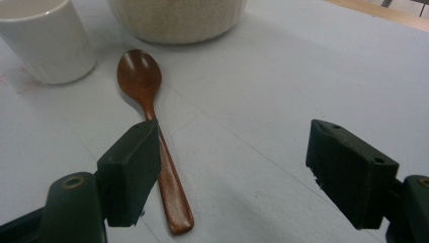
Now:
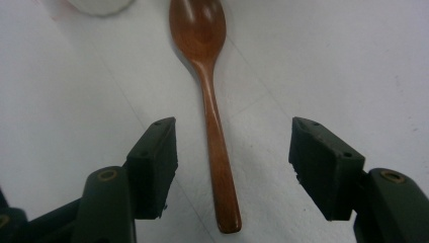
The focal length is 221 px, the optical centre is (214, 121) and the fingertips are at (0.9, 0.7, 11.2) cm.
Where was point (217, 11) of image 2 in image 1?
[153, 62]
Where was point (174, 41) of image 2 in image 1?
[121, 89]
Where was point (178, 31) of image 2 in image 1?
[125, 84]
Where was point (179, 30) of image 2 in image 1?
[126, 84]
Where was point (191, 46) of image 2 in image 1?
[135, 91]
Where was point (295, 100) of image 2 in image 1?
[226, 113]
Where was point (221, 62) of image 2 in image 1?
[160, 98]
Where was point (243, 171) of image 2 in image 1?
[190, 174]
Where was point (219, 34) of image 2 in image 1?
[156, 78]
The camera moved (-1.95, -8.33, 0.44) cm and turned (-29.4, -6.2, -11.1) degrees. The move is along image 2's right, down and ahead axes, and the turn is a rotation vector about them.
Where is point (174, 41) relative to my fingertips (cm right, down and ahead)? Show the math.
Match in image 1: (121, 89)
Lens distortion: small
Corrected for the turn = (121, 89) rotated by (29.4, 6.2, 11.1) degrees = (150, -65)
Shift in y = -65 − 41 = -106 px
Pixels from centre = -65 − 121 = -186 px
Depth = (focal length × move down − pixels from centre × move ahead) / shift = (221 × (-8.33) − (-186) × 0.44) / (-106) = (-1840.93 − (-81.84)) / (-106) = -1759.09 / (-106) = 16.6 cm
Right of the camera = (x − centre x) × depth / focal length = (174 − 214) × 16.6 / 221 = -3.0 cm
Down from the camera = (y − centre y) × depth / focal length = (41 − 121) × 16.6 / 221 = -6.0 cm
Offset = (right, down, depth) − fingertips = (-3.0, -6.0, 16.6) − (0.9, 0.7, 11.2) = (-3.9, -6.7, 5.4) cm
Is that point where the fingertips would close? no
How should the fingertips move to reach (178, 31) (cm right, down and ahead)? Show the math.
Match in image 1: (125, 84)
Lens distortion: small
Corrected for the turn = (125, 84) rotated by (29.4, 6.2, 11.1) degrees = (155, -72)
Shift in y = -72 − 31 = -103 px
Pixels from centre = -72 − 121 = -193 px
Depth = (focal length × move down − pixels from centre × move ahead) / shift = (221 × (-8.33) − (-193) × 0.44) / (-103) = (-1840.93 − (-84.92)) / (-103) = -1756.01 / (-103) = 17.0 cm
Right of the camera = (x − centre x) × depth / focal length = (178 − 214) × 17.0 / 221 = -2.8 cm
Down from the camera = (y − centre y) × depth / focal length = (31 − 121) × 17.0 / 221 = -6.9 cm
Offset = (right, down, depth) − fingertips = (-2.8, -6.9, 17.0) − (0.9, 0.7, 11.2) = (-3.7, -7.6, 5.8) cm
Is that point where the fingertips would close? no
